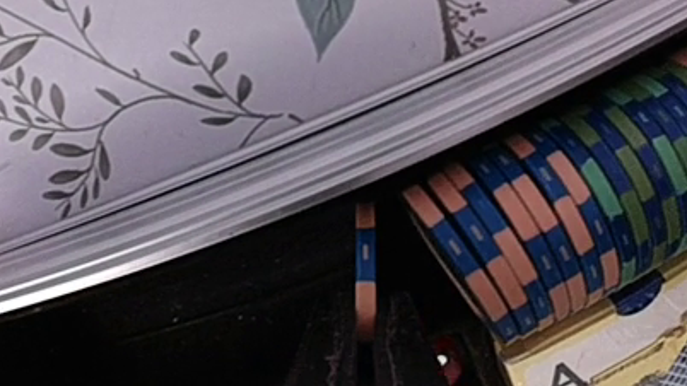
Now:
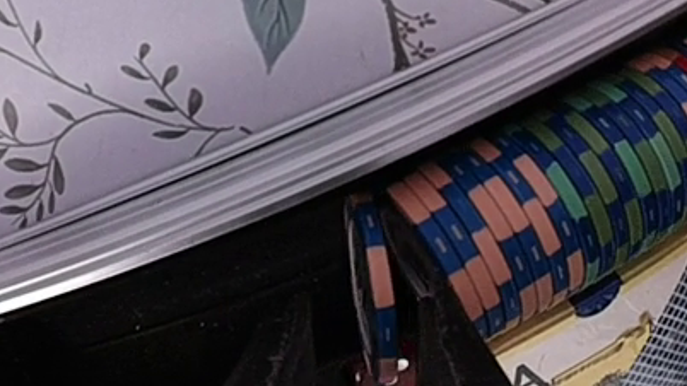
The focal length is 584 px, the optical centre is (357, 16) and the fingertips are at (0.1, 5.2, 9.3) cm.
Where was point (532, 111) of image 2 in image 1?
[571, 106]
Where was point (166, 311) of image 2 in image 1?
[205, 304]
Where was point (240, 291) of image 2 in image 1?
[279, 284]
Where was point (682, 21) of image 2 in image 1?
out of view
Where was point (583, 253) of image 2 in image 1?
[618, 252]
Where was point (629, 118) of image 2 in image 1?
[669, 114]
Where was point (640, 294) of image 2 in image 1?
[681, 293]
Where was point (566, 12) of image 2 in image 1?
[610, 5]
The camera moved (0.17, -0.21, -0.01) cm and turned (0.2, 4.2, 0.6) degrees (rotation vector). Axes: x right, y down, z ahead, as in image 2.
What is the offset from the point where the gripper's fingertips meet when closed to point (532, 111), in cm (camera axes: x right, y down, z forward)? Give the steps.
In image 1: (571, 106)
Lens distortion: small
With the camera's turn undone = (571, 106) rotated by (-0.2, -4.2, -0.6) degrees = (525, 104)
Parallax in x = 525 − 532 = -7 px, too small to triangulate
Depth ≈ 10.3 cm
Right of the camera = (x − centre x) × depth / focal length = (532 − 357) × 10.3 / 584 = 3.1 cm
Down from the camera = (y − centre y) × depth / focal length = (111 − 16) × 10.3 / 584 = 1.7 cm
Offset = (right, down, depth) − fingertips = (3.1, 1.7, 10.3) − (0.1, 5.2, 9.3) = (3.0, -3.5, 1.0) cm
Is that point where the fingertips would close? no
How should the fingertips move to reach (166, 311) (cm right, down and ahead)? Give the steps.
In image 1: (205, 304)
Lens distortion: too large to triangulate
Depth ≈ 11.1 cm
Right of the camera ≈ -4.2 cm
Down from the camera ≈ 6.4 cm
Offset = (right, down, depth) − fingertips = (-4.2, 6.4, 11.1) − (0.1, 5.2, 9.3) = (-4.3, 1.2, 1.8) cm
Is that point where the fingertips would close? maybe
